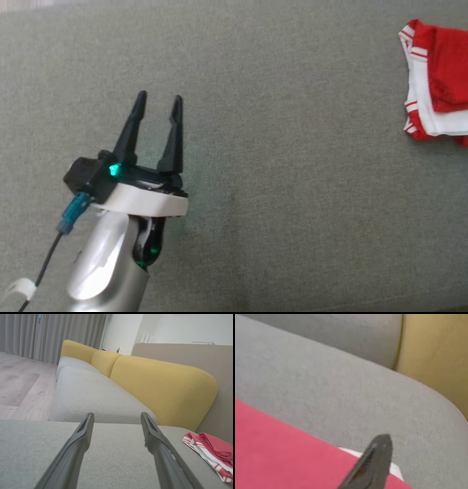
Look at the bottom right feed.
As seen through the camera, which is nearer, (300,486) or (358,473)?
(358,473)

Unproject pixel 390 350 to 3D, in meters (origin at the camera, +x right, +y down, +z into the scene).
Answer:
(0.065, -0.088, 0.507)

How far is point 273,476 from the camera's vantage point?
6.60 inches

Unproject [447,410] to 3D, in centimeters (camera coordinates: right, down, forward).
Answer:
(12.5, 1.1, 37.5)

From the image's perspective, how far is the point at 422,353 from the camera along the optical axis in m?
0.455

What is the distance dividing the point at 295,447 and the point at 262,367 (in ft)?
0.464

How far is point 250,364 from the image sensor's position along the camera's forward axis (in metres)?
0.300

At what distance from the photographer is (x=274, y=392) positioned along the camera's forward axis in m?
0.284

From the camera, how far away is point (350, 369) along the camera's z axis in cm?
35.5

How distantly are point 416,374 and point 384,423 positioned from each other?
0.195 meters

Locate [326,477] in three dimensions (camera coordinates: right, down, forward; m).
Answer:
(-0.014, 0.044, 0.177)

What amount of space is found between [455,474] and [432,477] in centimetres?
3.3

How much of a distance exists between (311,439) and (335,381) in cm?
14.1

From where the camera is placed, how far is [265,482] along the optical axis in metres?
0.165

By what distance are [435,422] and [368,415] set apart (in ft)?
0.300

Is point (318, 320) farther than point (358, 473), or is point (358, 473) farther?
point (318, 320)

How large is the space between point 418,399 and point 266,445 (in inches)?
8.96

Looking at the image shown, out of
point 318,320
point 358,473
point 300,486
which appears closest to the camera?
point 358,473

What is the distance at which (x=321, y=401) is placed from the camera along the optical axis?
29.6cm

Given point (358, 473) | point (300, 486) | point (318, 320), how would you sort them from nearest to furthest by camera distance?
point (358, 473) < point (300, 486) < point (318, 320)

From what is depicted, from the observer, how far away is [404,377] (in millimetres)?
394

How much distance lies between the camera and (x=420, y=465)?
0.283 meters
